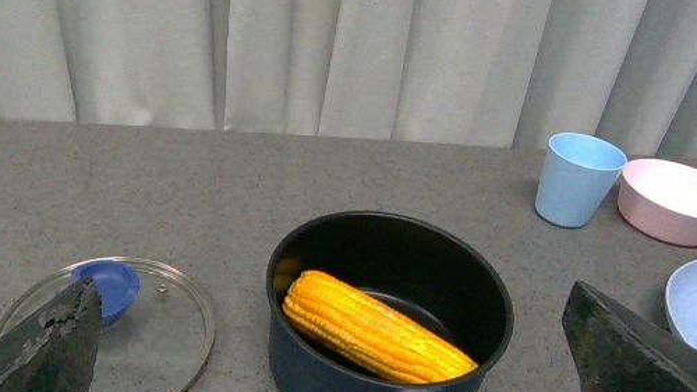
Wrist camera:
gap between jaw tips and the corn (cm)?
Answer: 29.9
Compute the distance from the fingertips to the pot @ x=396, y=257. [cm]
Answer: 37.3
